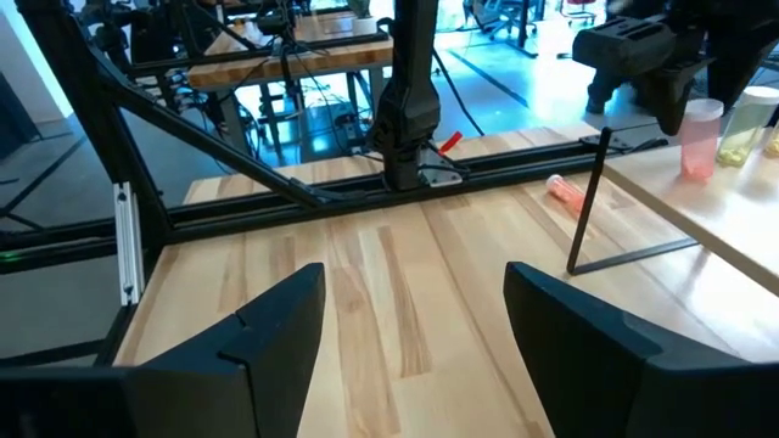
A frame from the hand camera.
The horizontal offset in the image from the tool tip to the shelf board @ 698,201 is 9 inches right.
Along where the gripper points, the separation between its tips and the shelf board @ 698,201 is 8 inches.
